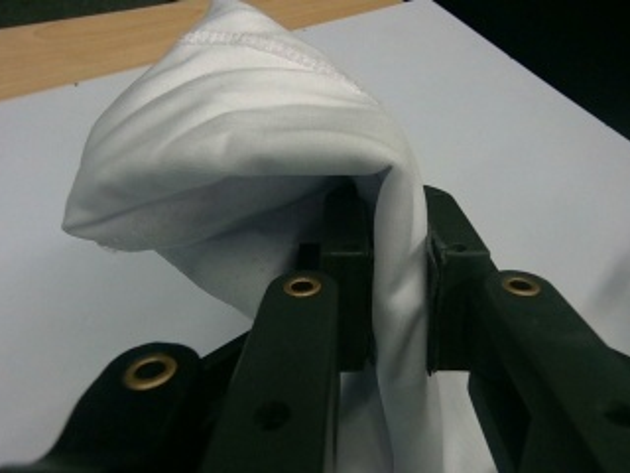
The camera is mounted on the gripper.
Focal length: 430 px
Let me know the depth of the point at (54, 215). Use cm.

23.3 centimeters from the camera.

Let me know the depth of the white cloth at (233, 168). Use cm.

8.2 centimeters from the camera.

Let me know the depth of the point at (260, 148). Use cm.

8.0 centimeters from the camera.

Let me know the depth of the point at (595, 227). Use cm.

32.0 centimeters from the camera.

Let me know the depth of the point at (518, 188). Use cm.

32.8 centimeters from the camera.

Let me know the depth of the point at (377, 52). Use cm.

39.9 centimeters from the camera.

